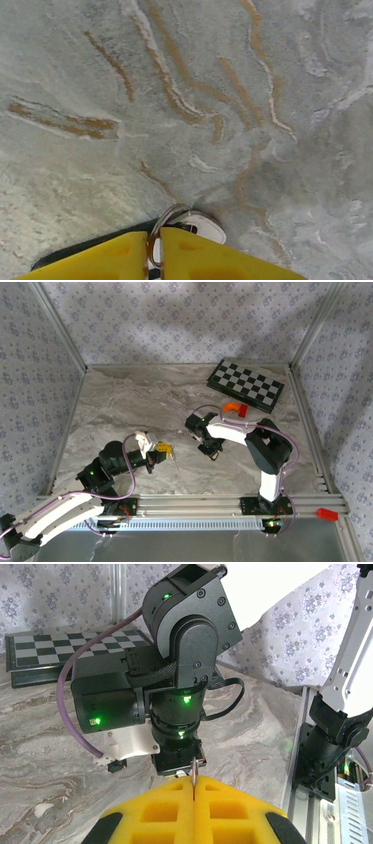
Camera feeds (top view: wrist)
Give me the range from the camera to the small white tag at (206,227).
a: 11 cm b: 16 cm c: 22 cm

a

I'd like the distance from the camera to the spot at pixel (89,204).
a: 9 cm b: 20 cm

a

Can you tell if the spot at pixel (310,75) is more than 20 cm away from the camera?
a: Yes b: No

b

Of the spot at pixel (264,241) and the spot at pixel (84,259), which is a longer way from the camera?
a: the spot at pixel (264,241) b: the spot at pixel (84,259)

a

